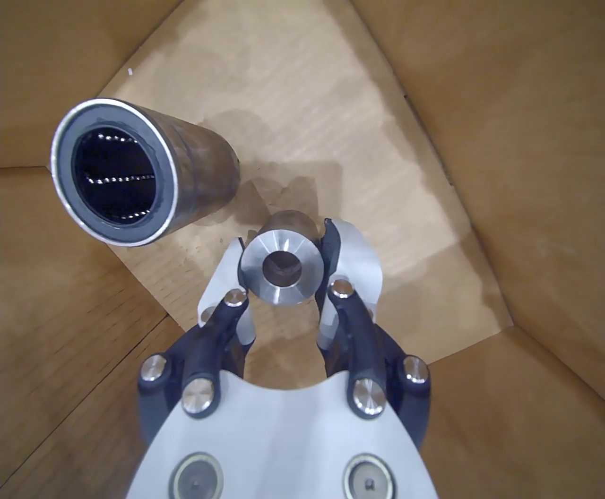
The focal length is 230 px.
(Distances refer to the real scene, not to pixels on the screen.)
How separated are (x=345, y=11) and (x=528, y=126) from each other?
10.5 centimetres

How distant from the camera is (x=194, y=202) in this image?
0.09 metres

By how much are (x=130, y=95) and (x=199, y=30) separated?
0.186ft

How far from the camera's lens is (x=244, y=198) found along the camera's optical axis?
143mm

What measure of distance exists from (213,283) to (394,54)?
137mm

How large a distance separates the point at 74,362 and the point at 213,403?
4.50 inches

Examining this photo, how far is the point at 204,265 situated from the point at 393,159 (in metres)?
0.14

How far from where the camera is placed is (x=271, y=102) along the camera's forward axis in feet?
0.41

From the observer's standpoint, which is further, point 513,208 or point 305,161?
point 305,161

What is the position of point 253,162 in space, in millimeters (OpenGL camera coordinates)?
(-24, 46, -136)

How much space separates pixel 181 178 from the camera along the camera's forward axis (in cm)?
7.6

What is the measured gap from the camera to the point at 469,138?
0.301 feet

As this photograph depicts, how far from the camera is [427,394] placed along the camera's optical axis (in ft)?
0.21

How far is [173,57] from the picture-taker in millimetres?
122

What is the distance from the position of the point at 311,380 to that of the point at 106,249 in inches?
7.43

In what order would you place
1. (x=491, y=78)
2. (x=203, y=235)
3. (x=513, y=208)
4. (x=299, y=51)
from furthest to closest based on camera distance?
(x=203, y=235) → (x=299, y=51) → (x=513, y=208) → (x=491, y=78)

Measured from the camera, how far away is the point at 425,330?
157 millimetres

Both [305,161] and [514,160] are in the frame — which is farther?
[305,161]

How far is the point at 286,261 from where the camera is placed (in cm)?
10.6

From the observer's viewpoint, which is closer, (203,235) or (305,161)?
(305,161)

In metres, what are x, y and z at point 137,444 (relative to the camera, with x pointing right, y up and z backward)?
(-0.085, -0.113, -0.113)

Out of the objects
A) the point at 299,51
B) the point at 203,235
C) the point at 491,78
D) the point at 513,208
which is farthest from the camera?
the point at 203,235

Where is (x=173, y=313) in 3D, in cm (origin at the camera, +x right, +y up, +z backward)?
(-9.4, -5.8, -17.6)
